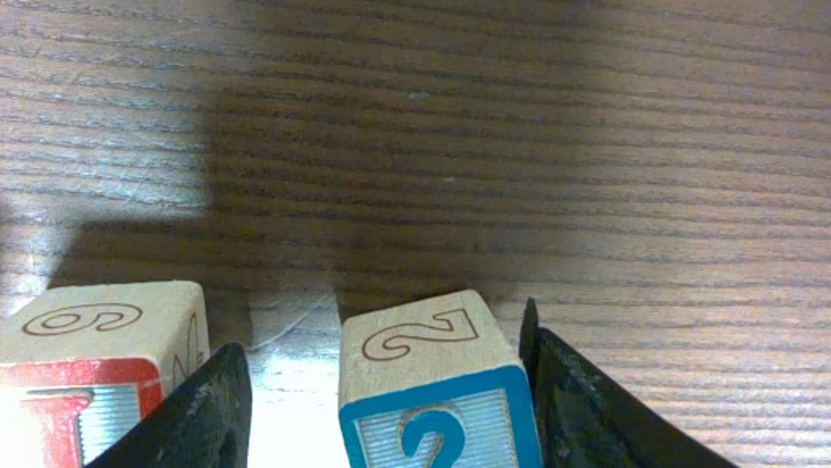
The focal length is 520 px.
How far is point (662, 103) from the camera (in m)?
0.106
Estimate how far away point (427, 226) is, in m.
0.105
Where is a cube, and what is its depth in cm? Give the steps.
Pixel: (435, 398)
Edge pixels: (340, 416), (525, 382)
Apparent size = √((525 − 340)² + (416 − 382)²) = 188 px
Actual size ≈ 2.8 cm
Depth = focal length × actual size / apparent size = 520 × 2.8 / 188 = 7.7 cm
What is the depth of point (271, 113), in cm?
9.7
